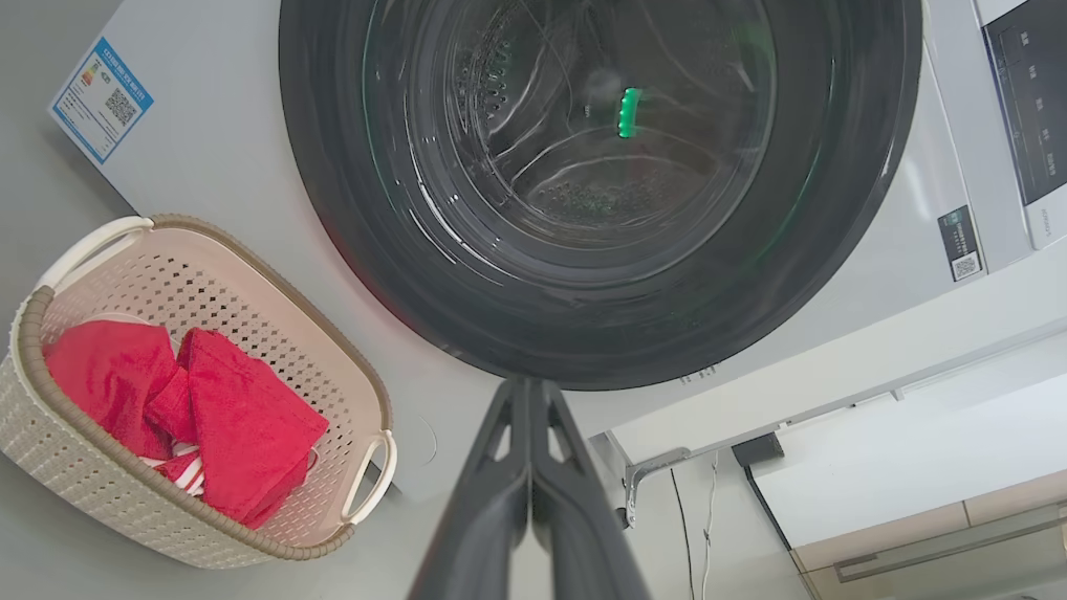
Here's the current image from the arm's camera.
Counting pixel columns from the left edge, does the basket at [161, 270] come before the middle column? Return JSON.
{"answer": "yes"}

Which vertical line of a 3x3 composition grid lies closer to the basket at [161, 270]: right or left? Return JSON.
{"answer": "left"}

